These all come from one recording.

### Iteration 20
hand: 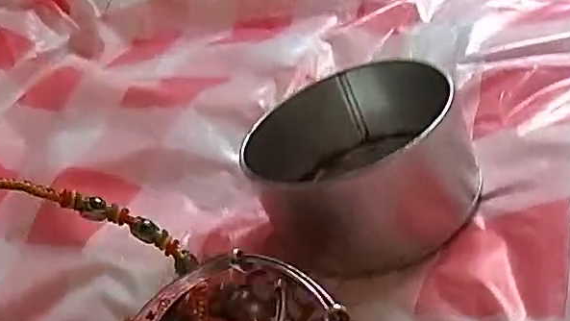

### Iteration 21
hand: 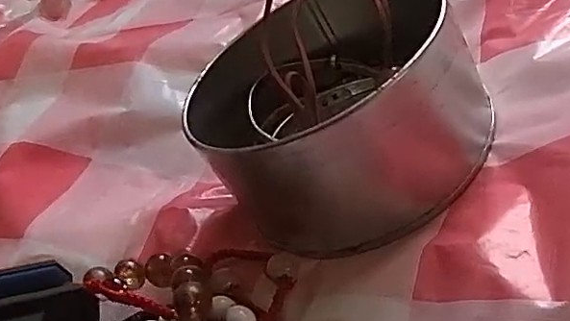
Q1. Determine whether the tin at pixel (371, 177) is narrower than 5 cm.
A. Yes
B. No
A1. B

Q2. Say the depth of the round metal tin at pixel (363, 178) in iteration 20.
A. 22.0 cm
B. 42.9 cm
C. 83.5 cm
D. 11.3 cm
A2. A

